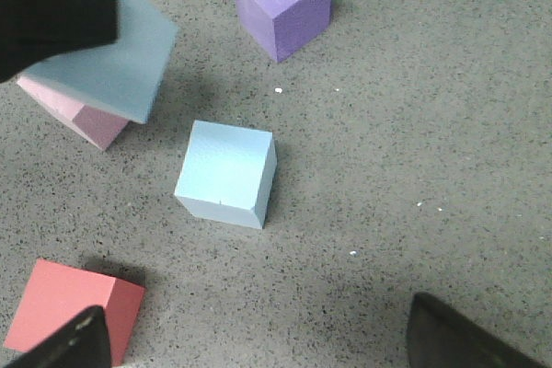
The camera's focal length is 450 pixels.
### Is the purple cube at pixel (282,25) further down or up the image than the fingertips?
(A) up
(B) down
A

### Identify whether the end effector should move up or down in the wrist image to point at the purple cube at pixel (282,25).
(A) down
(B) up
B

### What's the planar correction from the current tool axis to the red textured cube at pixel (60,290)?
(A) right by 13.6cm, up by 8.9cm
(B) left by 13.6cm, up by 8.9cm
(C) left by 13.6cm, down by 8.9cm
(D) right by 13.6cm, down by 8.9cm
C

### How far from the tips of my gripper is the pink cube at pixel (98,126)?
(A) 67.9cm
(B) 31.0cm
B

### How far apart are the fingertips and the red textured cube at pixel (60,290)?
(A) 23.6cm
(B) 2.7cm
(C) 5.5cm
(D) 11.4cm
A

